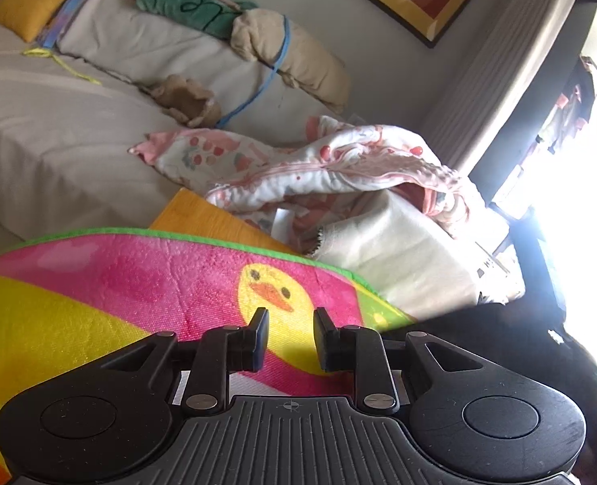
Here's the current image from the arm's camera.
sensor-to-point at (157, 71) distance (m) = 0.777
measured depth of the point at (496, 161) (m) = 0.899
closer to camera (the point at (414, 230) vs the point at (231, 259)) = point at (231, 259)
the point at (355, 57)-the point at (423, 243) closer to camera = point at (423, 243)
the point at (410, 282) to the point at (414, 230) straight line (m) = 0.087
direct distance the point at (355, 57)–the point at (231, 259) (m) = 1.069
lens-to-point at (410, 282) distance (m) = 0.445
